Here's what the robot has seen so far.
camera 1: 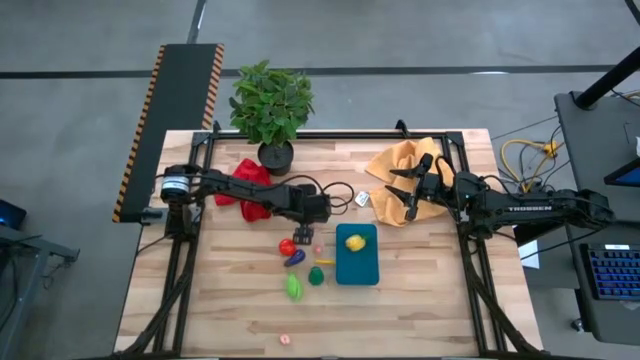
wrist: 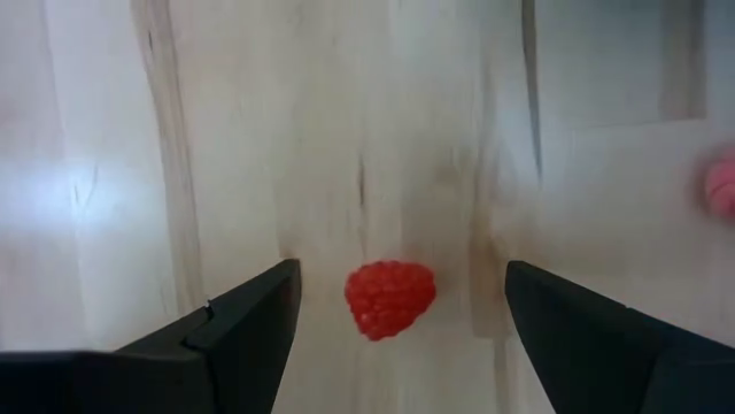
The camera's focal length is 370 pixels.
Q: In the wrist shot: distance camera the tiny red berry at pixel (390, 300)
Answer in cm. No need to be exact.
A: 12 cm
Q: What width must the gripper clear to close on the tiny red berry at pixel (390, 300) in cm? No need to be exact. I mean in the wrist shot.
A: 3 cm
